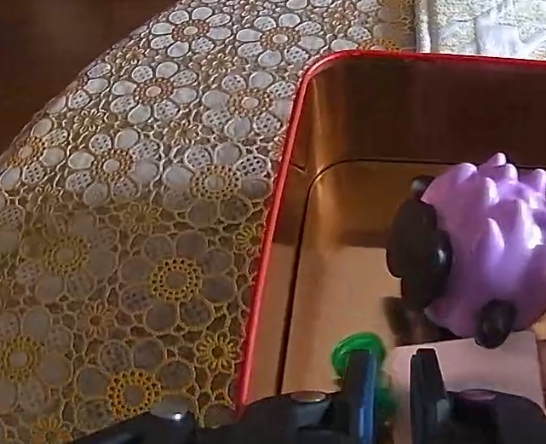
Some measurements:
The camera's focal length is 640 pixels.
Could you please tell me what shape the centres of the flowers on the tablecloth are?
The centres of the flowers are round.

I want to know how far the red tin box near [482, 68] is from the camera. Give it in centimetres.
About 18.7 cm

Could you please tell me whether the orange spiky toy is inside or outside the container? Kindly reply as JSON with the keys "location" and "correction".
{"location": "inside", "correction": "The spiky toy is purple, not orange."}

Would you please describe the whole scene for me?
A metal container with a red rim and a golden inside sits on a table covered with a lacy floral cloth. Inside it are a purple spiky toy with black parts, a green object and a flat pink item. The dark fingers of a gripper reach in from the bottom edge.

i need the depth for the purple spiky toy near [497, 241]
Give it in centimetres.
About 15.8 cm

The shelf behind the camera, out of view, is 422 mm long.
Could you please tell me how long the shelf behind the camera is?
The shelf behind the camera is 422 mm long.

